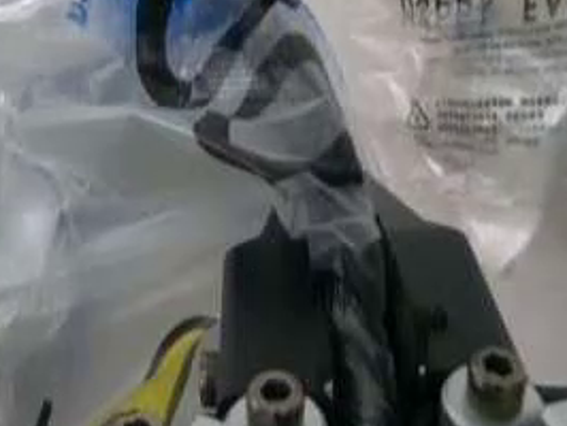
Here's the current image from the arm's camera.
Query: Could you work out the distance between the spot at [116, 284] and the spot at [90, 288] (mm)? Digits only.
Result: 6
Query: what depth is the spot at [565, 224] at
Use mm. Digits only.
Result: 433
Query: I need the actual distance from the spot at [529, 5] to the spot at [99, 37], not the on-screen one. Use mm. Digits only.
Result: 332
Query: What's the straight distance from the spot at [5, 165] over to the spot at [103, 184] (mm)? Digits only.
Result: 26
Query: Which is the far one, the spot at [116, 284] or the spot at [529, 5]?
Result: spot at [529, 5]
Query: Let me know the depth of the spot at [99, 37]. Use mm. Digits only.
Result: 134
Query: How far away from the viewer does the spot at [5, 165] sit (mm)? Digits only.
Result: 147
